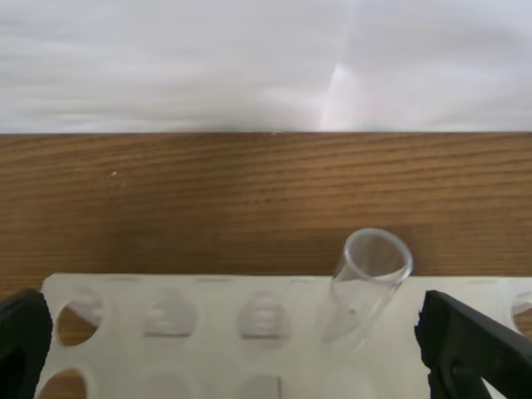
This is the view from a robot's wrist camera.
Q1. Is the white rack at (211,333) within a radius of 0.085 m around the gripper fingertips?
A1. yes

